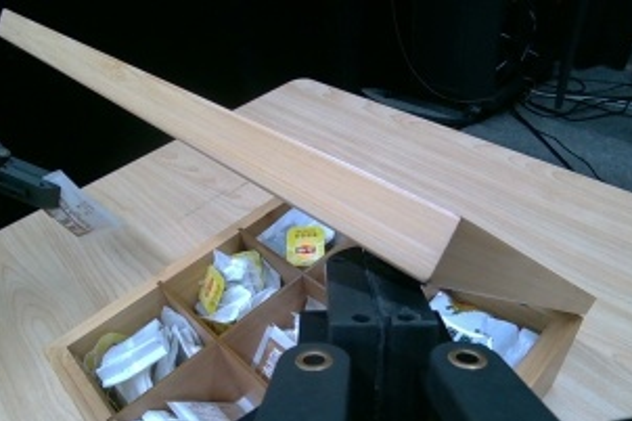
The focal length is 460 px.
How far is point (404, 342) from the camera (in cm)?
7.8
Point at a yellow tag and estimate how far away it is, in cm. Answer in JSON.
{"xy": [306, 239], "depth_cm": 34.0}
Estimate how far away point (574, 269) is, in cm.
37.2
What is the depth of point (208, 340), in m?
0.28
